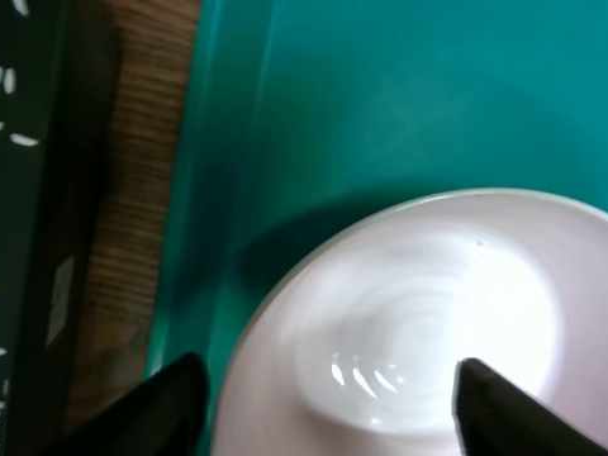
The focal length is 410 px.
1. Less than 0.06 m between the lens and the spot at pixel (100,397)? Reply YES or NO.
NO.
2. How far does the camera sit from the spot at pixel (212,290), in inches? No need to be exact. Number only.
5
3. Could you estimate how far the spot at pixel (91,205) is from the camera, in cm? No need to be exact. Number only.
12
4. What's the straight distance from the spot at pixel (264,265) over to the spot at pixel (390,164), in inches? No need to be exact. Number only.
2
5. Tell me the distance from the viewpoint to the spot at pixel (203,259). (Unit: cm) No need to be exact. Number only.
13
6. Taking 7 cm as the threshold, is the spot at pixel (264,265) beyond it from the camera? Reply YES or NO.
YES.
